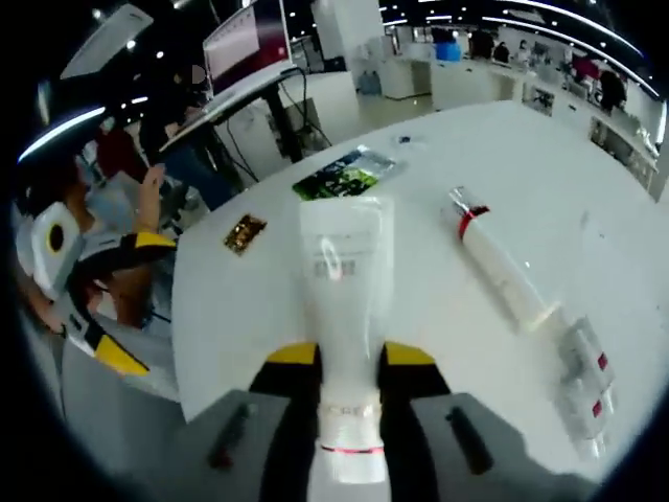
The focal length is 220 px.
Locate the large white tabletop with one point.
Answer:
(585, 178)

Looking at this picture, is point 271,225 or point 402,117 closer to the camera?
point 271,225

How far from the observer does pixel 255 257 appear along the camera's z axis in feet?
0.884

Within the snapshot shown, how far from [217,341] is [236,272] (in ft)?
0.314

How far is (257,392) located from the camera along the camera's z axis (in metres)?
0.061

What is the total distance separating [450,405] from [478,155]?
1.296ft

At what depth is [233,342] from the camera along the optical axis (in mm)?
196

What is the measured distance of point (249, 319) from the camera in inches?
8.34

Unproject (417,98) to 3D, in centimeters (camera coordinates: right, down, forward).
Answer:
(116.6, -249.3, 300.0)

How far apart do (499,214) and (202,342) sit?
15.75 inches

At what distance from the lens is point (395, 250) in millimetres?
231

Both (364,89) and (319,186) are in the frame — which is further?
(364,89)

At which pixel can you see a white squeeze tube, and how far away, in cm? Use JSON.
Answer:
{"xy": [344, 314], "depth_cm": 10.4}

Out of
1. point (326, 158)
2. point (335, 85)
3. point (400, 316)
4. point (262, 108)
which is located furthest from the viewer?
point (335, 85)

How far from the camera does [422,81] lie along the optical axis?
2825mm

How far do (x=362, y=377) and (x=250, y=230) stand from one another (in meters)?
0.275

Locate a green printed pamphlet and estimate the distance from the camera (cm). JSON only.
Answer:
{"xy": [342, 175], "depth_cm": 34.2}

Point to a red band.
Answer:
(471,215)

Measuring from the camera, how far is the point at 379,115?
2.617 meters

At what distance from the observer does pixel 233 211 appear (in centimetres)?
35.6

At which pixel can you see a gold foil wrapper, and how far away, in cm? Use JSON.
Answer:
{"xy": [244, 231], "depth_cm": 31.0}

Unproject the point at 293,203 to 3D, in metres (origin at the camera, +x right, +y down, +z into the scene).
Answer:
(-0.086, -0.064, 0.326)
